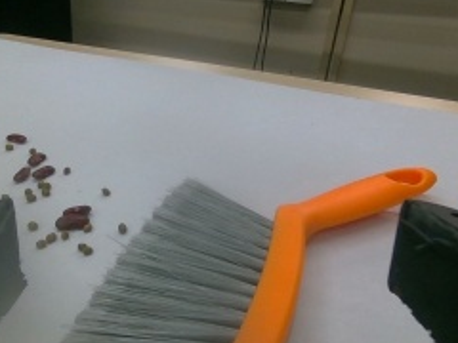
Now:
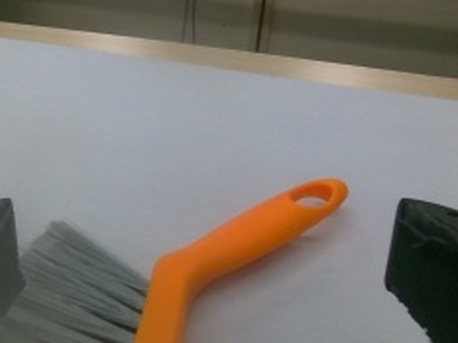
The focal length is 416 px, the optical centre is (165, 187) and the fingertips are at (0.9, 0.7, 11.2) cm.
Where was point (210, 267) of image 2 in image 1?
[322, 218]
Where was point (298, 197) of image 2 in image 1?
[394, 177]
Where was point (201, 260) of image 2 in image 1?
[315, 210]
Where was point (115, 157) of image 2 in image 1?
[223, 145]
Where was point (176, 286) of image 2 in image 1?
[296, 226]
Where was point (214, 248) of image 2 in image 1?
[324, 205]
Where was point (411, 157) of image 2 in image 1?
out of view
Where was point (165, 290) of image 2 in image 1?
[288, 226]
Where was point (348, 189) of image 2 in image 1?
[436, 177]
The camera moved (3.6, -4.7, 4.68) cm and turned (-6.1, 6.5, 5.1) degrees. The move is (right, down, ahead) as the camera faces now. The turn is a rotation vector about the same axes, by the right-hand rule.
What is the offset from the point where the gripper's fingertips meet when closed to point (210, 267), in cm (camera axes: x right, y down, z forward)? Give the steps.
Match in image 1: (322, 218)
Lens distortion: small
With the camera's turn undone = (322, 218) rotated by (6.1, -6.5, -5.1) degrees = (270, 162)
Parallax in y = 162 − 267 = -105 px
Pixels from centre = 162 − 187 = -25 px
Depth = (focal length × move down − pixels from centre × move ahead) / parallax = (416 × (-4.7) − (-25) × 4.68) / (-105) = (-1955.2 − (-117)) / (-105) = -1838.2 / (-105) = 17.5 cm
Right of the camera = (x − centre x) × depth / focal length = (210 − 165) × 17.5 / 416 = 1.9 cm
Down from the camera = (y − centre y) × depth / focal length = (267 − 187) × 17.5 / 416 = 3.4 cm
From the fingertips = (right, down, depth) − fingertips = (1.9, 3.4, 17.5) − (0.9, 0.7, 11.2) = (1.0, 2.7, 6.3) cm
Would closing now pinch that exact spot? no
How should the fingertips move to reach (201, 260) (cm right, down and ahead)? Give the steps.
Match in image 1: (315, 210)
Lens distortion: small
With the camera's turn undone = (315, 210) rotated by (6.1, -6.5, -5.1) degrees = (263, 155)
Parallax in y = 155 − 260 = -105 px
Pixels from centre = 155 − 187 = -32 px
Depth = (focal length × move down − pixels from centre × move ahead) / parallax = (416 × (-4.7) − (-32) × 4.68) / (-105) = (-1955.2 − (-149.76)) / (-105) = -1805.44 / (-105) = 17.2 cm
Right of the camera = (x − centre x) × depth / focal length = (201 − 165) × 17.2 / 416 = 1.5 cm
Down from the camera = (y − centre y) × depth / focal length = (260 − 187) × 17.2 / 416 = 3.0 cm
From the fingertips = (right, down, depth) − fingertips = (1.5, 3.0, 17.2) − (0.9, 0.7, 11.2) = (0.6, 2.3, 6.0) cm
Would closing now pinch that exact spot? no
